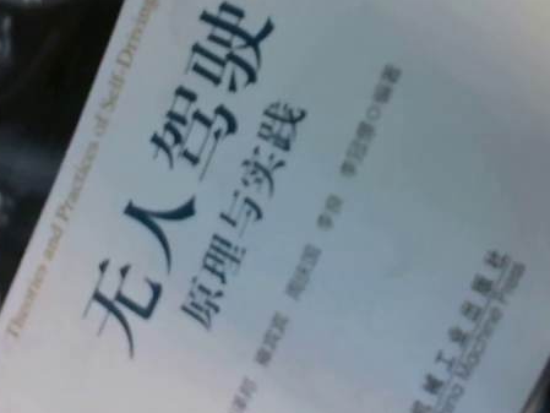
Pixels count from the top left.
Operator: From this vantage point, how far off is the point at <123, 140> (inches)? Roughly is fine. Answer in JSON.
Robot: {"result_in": 6}
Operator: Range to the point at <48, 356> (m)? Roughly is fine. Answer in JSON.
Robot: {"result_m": 0.16}
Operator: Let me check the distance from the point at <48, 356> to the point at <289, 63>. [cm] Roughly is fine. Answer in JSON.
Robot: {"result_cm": 8}
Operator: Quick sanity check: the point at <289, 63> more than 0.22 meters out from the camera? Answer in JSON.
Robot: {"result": false}
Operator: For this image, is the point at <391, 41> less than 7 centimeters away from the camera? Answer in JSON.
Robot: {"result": false}
